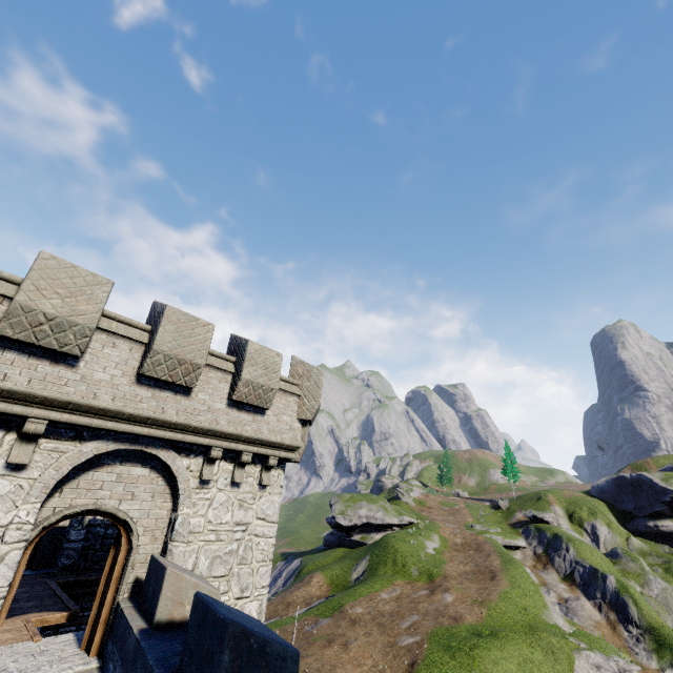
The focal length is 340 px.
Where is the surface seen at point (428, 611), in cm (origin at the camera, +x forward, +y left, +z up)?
(2938, -803, -2400)

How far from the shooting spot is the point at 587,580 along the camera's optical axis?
37.4 metres

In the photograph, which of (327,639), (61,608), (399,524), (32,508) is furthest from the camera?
(399,524)

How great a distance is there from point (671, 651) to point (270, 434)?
4216cm

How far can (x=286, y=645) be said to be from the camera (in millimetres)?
4781

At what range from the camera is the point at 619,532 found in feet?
163

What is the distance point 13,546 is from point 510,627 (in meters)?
35.6

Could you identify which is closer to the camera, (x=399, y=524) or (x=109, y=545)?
(x=109, y=545)

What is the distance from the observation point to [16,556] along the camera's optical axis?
615 cm

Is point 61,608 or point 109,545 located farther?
point 109,545

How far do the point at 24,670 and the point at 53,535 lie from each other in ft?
26.7

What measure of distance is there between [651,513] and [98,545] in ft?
228

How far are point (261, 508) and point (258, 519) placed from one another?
32cm

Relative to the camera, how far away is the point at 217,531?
918cm

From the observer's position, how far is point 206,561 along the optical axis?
881 cm

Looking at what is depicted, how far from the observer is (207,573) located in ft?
28.8

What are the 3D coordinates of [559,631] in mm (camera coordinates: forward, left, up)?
(28547, -18957, -25023)

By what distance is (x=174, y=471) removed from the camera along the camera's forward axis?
28.2 feet

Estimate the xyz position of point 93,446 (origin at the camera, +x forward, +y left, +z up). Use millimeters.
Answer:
(7441, 5383, -2430)

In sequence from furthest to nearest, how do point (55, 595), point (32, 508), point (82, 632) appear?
point (55, 595) → point (82, 632) → point (32, 508)

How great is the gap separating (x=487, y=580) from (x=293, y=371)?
36.2 meters

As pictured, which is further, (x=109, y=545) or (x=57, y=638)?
(x=109, y=545)

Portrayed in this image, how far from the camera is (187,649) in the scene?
494 centimetres
